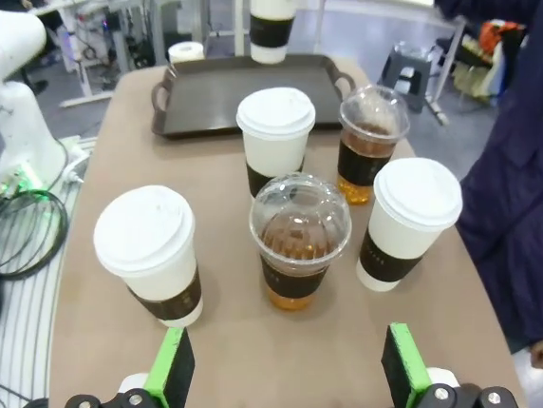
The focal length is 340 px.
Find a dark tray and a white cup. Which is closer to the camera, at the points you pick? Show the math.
Dark tray: pixel (204, 90), depth ≈ 66.3 cm
White cup: pixel (276, 118), depth ≈ 35.3 cm
Depths: 35.3 < 66.3
Closer to the camera: white cup
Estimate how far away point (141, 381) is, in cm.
9.8
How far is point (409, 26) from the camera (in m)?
3.579
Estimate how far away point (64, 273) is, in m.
0.405
